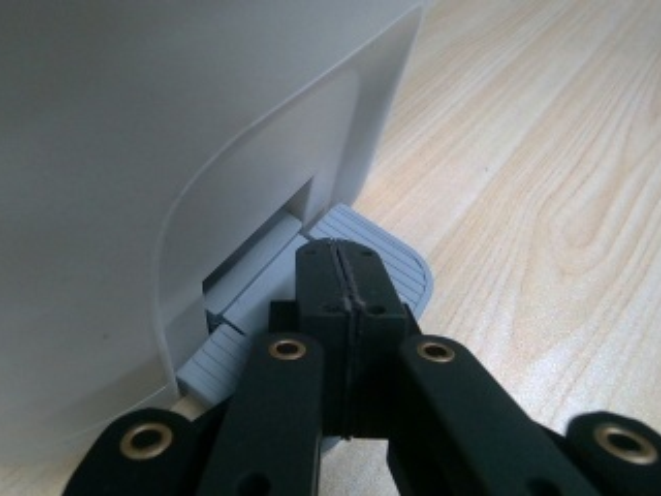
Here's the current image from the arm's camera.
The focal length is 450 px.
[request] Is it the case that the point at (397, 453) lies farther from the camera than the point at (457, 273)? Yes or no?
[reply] no
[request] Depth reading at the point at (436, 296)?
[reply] 5.4in
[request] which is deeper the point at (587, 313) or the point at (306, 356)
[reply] the point at (587, 313)
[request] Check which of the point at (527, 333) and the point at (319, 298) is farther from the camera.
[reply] the point at (527, 333)
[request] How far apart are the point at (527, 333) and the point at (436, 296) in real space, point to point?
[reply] 1.1in
